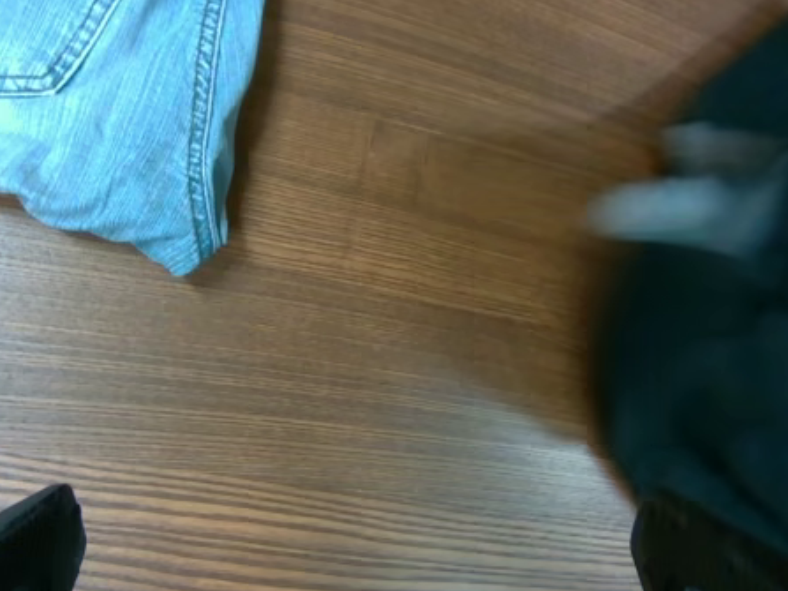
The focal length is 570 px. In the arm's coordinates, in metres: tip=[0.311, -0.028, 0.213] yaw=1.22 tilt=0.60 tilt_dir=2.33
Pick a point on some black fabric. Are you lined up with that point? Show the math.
Black fabric: pixel (762, 396)
Going straight down, the gripper lands at: (239, 402)
Offset right in the image ≈ 0.344 m
Offset up in the image ≈ 0.003 m
Image right, in the arm's axes = (cos(yaw), sin(yaw)) = (cos(1.22), sin(1.22)) = (0.344, 0.939)
Image up, in the arm's axes = (-sin(yaw), cos(yaw)) = (-0.939, 0.344)
Move = offset right · image right + offset up · image up = 0.344 · (0.344, 0.939) + 0.003 · (-0.939, 0.344) = (0.116, 0.324) m
New position = tip + move = (0.311, -0.028) + (0.116, 0.324) = (0.427, 0.296) m
Distance to move = √(0.116² + 0.324²) = 0.344 m
Lined up (within 0.02 m)? 0.344 ≥ 0.02, so no
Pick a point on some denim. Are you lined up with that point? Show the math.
Denim: pixel (53, 97)
Going straight down, the gripper lands at: (239, 402)
Offset right in the image ≈ -0.092 m
Offset up in the image ≈ 0.143 m
Image right, in the arm's axes = (cos(yaw), sin(yaw)) = (cos(1.22), sin(1.22)) = (0.344, 0.939)
Image up, in the arm's axes = (-sin(yaw), cos(yaw)) = (-0.939, 0.344)
Move = offset right · image right + offset up · image up = -0.092 · (0.344, 0.939) + 0.143 · (-0.939, 0.344) = (-0.166, -0.037) m
New position = tip + move = (0.311, -0.028) + (-0.166, -0.037) = (0.145, -0.065) m
Distance to move = √((-0.166)² + (-0.037)²) = 0.170 m
Lined up (within 0.02 m)? 0.170 ≥ 0.02, so no
